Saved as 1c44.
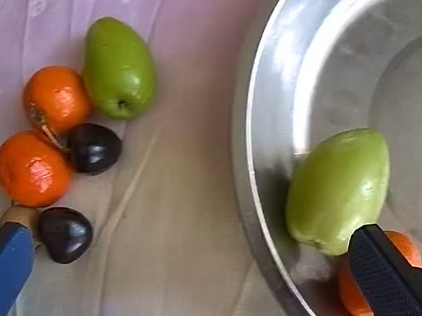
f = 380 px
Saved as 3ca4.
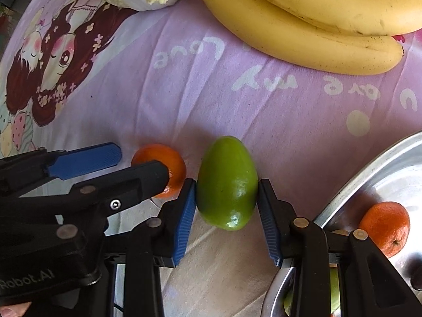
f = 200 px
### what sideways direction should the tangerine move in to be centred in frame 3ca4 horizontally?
left

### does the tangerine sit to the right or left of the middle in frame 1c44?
left

